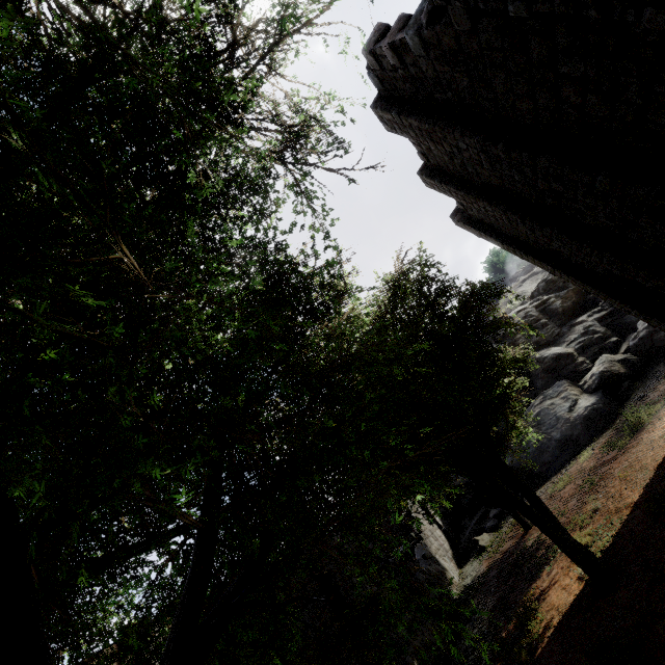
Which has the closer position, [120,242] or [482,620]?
[120,242]

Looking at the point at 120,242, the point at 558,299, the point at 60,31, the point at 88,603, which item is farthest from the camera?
the point at 558,299

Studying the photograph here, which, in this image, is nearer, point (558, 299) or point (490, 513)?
point (490, 513)

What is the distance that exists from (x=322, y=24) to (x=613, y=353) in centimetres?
2747

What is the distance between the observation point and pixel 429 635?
1233cm

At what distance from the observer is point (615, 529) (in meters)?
9.87

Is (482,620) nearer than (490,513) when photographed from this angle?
Yes

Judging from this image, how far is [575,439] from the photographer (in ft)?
64.0

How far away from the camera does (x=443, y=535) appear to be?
878 inches

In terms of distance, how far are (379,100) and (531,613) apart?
1638 cm

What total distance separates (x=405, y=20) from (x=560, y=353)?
2328 cm

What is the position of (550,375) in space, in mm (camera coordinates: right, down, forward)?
(15835, 3137, 24188)

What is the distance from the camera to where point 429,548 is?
1916 cm

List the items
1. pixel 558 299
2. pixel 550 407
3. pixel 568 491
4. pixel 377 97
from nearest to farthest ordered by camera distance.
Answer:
pixel 377 97, pixel 568 491, pixel 550 407, pixel 558 299

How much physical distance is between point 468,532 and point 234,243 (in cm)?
2601

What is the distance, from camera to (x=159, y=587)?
4070 mm

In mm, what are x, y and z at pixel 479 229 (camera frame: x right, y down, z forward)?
(7614, -5354, 17219)

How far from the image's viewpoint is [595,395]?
1977 centimetres

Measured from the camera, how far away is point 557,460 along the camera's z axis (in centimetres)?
1998

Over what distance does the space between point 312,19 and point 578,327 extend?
28886mm

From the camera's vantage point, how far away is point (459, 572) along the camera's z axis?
1884 centimetres

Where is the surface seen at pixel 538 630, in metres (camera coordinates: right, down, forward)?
(5.62, 8.11, 9.06)

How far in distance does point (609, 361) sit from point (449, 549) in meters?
15.4
